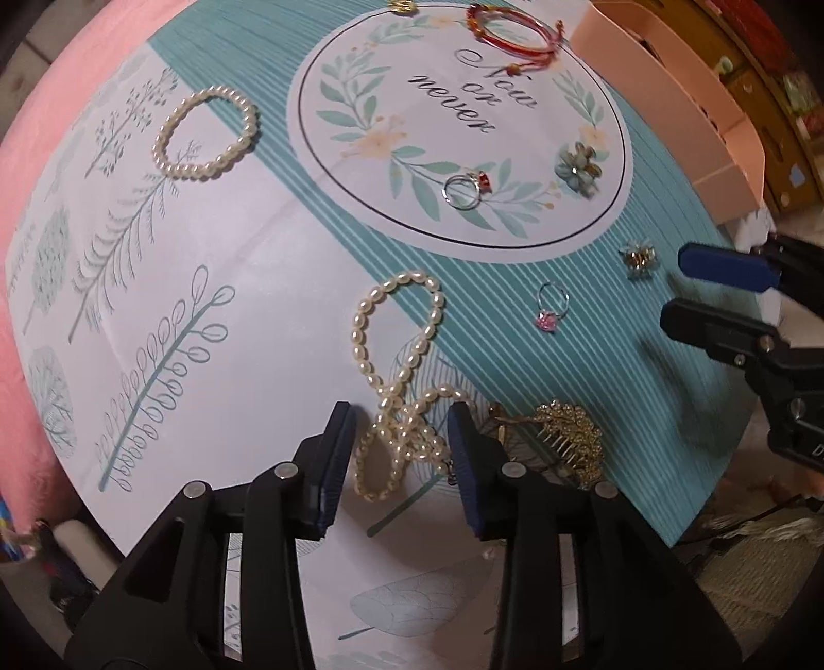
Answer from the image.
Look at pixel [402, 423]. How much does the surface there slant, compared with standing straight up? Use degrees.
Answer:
89
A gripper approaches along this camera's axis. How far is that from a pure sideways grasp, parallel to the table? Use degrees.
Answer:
87
